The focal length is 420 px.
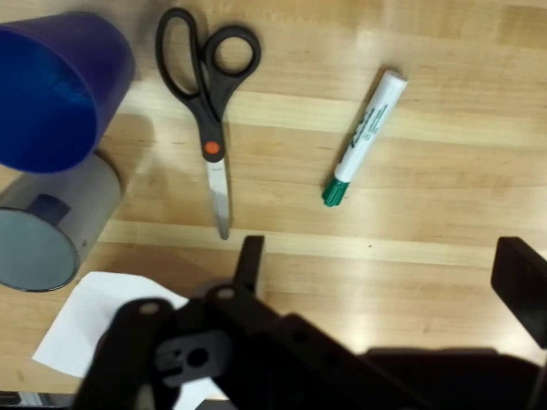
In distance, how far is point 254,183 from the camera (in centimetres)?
36.6

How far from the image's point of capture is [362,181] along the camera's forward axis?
36.0cm

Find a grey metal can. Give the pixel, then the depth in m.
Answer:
[21, 248], 0.290 m

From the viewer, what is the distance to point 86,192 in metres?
0.313

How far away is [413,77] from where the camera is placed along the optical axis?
307 millimetres

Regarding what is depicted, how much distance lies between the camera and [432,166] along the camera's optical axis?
0.348m

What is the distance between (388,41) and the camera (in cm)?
29.4

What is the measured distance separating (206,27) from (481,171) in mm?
250

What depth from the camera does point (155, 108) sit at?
331 millimetres

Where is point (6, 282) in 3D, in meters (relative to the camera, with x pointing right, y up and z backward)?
(-0.186, -0.054, -0.308)

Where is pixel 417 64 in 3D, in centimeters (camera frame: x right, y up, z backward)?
(10.6, 10.4, -30.1)

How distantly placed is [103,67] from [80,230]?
4.34 inches

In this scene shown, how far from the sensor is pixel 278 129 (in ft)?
1.104

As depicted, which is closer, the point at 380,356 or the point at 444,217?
the point at 380,356

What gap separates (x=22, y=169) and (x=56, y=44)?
0.250 feet

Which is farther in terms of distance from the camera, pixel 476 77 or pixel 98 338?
pixel 98 338

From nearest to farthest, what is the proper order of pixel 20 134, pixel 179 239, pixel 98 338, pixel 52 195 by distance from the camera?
pixel 20 134 < pixel 52 195 < pixel 179 239 < pixel 98 338

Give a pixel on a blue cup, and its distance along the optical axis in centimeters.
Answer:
(103, 63), 25.9 centimeters

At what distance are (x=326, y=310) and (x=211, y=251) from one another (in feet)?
0.471

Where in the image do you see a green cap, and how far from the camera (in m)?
(335, 193), 0.348 m
